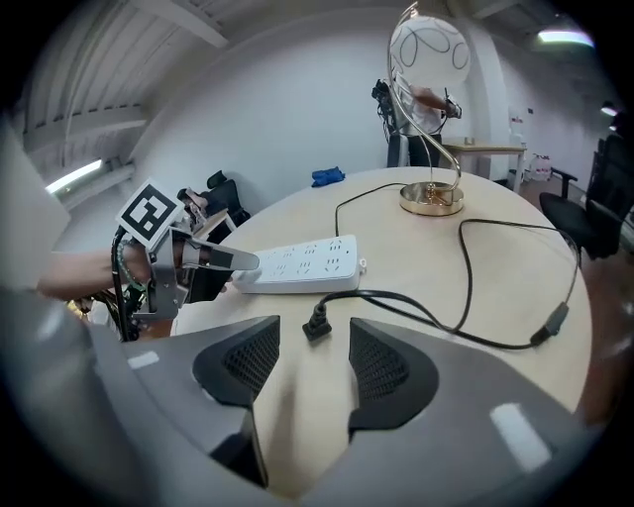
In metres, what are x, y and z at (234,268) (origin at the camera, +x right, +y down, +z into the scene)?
(-0.111, 0.026, 0.183)

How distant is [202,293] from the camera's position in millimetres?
172

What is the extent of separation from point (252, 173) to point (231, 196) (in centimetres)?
34.2

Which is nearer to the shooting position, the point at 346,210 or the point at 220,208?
the point at 346,210

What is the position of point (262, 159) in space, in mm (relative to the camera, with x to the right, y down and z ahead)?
(-582, -944, 1385)

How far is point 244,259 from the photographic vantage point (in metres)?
0.20

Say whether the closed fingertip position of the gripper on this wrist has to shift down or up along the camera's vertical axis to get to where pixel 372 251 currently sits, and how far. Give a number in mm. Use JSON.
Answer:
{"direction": "up", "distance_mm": 50}

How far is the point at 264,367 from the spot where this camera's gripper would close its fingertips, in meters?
0.04

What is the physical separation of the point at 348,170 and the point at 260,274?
1527 mm

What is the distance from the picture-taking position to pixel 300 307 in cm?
18.7

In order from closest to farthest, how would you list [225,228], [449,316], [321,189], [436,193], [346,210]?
[449,316], [436,193], [346,210], [321,189], [225,228]

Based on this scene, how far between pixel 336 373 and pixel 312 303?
0.09 meters

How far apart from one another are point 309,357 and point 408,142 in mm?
1332

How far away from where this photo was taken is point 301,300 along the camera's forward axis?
7.63 inches

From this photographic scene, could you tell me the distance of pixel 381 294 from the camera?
15.7 centimetres

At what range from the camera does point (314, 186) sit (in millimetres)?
692

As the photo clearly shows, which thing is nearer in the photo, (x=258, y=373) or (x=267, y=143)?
(x=258, y=373)

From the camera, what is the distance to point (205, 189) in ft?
5.09

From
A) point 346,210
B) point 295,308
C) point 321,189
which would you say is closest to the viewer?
point 295,308

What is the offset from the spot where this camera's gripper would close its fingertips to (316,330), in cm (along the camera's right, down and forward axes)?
(0.6, 2.6, 2.9)

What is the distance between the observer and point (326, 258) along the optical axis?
193 mm

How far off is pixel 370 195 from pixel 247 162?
156.0 cm

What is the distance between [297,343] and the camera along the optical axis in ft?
0.49

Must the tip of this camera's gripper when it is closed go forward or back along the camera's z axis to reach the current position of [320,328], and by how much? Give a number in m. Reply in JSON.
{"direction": "forward", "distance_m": 0.029}

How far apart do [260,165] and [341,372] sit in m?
1.77

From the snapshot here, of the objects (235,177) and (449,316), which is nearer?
(449,316)

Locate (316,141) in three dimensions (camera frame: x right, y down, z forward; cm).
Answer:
(-0.8, -105.7, 127.0)
